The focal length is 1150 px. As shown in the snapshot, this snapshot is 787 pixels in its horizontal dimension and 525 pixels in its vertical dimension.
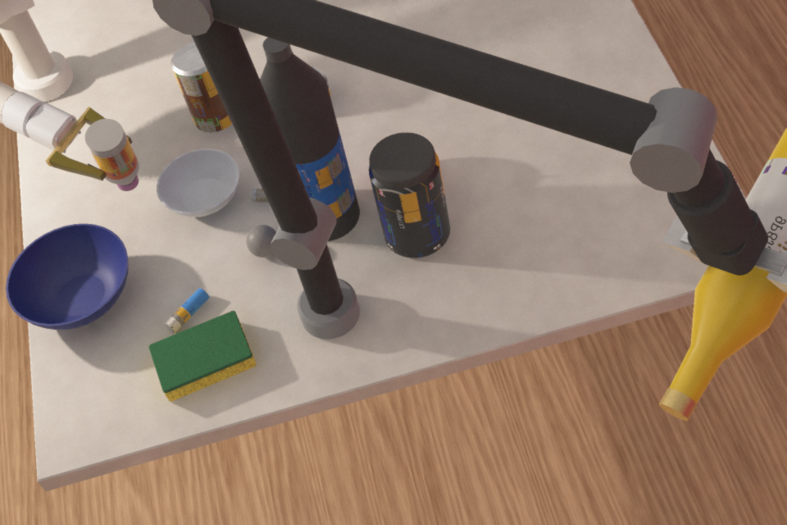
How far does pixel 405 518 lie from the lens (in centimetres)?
223.6

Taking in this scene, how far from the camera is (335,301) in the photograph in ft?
4.55

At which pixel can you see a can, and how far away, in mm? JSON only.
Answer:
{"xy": [199, 90], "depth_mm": 1586}

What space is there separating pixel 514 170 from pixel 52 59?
0.73 meters

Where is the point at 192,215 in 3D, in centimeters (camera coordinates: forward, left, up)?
(153.2, 26.8, 6.3)

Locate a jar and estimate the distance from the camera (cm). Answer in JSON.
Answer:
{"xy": [409, 194], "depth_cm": 136.7}

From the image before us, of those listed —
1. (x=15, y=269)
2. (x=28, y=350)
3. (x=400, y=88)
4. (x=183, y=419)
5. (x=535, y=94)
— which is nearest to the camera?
(x=535, y=94)

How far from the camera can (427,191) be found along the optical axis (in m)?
1.38

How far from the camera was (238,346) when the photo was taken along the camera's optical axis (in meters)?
1.40

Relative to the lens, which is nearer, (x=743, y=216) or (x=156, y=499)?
(x=743, y=216)

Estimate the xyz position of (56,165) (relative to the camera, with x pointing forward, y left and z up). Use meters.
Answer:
(1.496, 0.437, 0.126)

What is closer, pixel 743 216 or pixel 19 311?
pixel 743 216

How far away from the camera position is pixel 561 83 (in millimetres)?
924

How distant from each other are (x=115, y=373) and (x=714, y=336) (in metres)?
0.75

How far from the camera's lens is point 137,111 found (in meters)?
1.71

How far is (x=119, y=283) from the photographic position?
4.918 ft

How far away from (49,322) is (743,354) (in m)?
1.45

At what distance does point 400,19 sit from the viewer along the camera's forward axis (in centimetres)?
174.6

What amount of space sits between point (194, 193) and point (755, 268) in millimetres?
814
